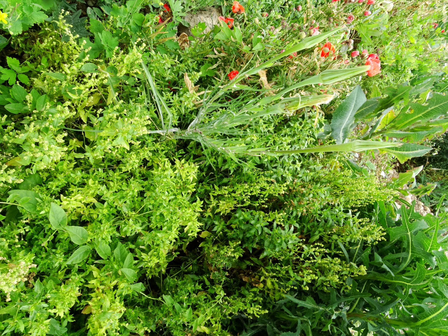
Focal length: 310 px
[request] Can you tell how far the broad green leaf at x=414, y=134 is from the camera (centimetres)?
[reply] 53.3 cm
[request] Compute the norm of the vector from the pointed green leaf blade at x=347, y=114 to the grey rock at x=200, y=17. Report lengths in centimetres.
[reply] 39.3 cm
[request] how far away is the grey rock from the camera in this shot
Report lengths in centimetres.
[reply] 69.0 cm
